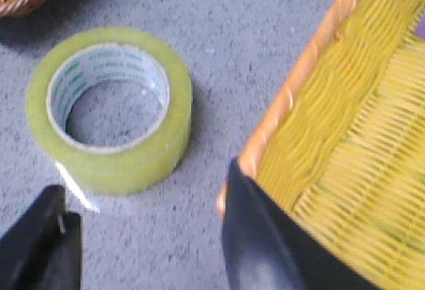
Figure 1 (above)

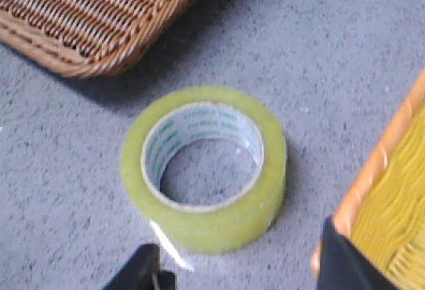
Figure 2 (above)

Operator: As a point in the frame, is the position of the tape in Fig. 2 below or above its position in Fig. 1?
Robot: below
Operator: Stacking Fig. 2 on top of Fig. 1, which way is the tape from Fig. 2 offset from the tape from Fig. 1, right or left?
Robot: right
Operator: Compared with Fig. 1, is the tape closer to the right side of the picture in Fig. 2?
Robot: yes
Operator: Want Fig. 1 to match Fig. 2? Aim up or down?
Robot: up
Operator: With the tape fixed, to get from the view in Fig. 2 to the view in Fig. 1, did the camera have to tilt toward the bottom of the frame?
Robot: yes
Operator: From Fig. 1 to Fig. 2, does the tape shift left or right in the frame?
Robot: right
